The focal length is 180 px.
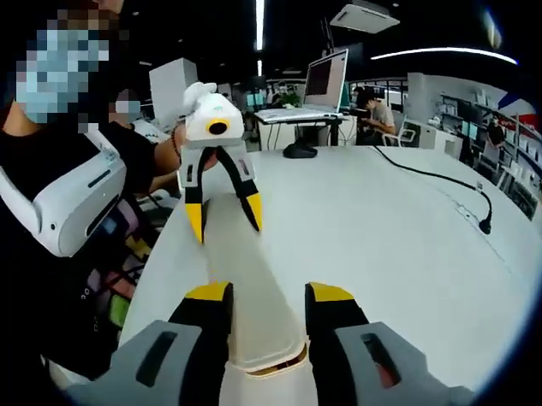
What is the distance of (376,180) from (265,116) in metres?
0.413

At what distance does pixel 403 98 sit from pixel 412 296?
5718mm

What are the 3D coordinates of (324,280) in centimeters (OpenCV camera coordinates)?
(5.7, 8.3, 17.4)

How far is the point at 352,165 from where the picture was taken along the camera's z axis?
44.8 centimetres

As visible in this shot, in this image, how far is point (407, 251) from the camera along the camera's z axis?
7.28 inches

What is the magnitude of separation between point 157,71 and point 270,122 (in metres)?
5.081

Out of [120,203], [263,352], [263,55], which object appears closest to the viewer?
[263,352]

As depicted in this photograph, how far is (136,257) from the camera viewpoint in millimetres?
217

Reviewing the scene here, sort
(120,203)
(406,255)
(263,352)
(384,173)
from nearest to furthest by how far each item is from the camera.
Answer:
1. (263,352)
2. (406,255)
3. (120,203)
4. (384,173)

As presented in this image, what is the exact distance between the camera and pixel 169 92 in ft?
11.392

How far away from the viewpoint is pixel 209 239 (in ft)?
0.629

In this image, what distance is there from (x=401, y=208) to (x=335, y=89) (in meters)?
0.475

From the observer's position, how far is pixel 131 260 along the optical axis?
0.203m

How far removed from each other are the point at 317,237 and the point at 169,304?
20.1cm

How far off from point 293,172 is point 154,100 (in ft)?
16.655

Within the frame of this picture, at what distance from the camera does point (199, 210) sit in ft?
0.684

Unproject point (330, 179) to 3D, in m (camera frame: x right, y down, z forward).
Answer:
(0.132, -0.053, 0.381)

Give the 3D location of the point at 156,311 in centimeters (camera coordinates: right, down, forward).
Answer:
(-12.4, 11.8, 14.0)

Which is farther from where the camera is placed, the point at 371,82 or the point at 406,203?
the point at 371,82

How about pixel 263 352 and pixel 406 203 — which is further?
pixel 406 203

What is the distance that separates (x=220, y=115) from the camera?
192 mm

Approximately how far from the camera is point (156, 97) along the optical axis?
11.243 ft

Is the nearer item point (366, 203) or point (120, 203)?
point (120, 203)
